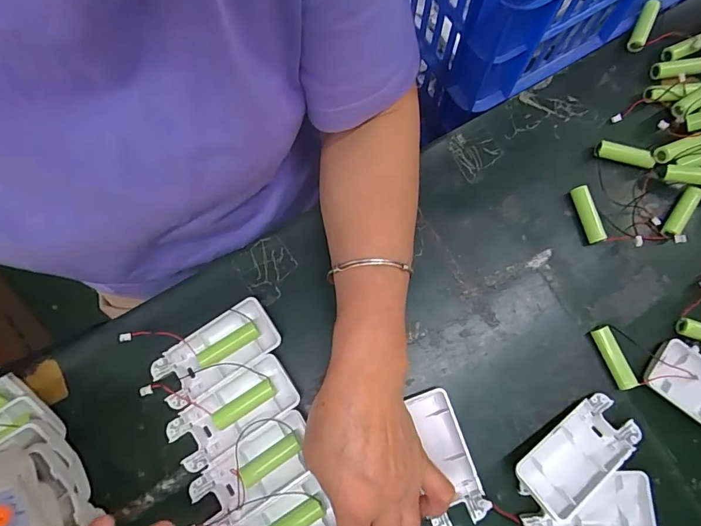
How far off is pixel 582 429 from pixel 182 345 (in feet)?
1.035

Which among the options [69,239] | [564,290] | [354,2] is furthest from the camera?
[564,290]

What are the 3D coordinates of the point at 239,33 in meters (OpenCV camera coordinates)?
(-0.054, -0.112, 0.213)

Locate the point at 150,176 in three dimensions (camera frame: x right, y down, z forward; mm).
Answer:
(-111, -48, 246)

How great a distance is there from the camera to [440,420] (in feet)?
1.059

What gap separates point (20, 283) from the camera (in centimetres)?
113.1

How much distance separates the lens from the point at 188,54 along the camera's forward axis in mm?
209

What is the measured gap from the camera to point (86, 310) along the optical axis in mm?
1161

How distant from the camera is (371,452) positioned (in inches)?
10.15

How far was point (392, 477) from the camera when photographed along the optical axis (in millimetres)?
258

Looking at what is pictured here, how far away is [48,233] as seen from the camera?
24.8cm

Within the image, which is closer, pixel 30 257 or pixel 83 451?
pixel 30 257

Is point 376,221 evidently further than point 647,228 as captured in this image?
No

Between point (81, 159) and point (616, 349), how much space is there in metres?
0.380

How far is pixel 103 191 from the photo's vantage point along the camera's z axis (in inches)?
9.43

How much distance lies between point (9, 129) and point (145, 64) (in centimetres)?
6.5

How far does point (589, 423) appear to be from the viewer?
324mm

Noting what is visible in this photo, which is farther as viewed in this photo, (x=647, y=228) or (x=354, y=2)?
(x=647, y=228)

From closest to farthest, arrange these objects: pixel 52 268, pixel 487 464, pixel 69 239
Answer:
pixel 69 239, pixel 52 268, pixel 487 464

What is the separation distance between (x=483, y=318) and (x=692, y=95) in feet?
0.923

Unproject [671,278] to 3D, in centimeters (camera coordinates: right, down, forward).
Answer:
(27.4, 1.3, 35.2)

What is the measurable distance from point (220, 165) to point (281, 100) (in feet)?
0.179

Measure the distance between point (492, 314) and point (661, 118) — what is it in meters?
0.241
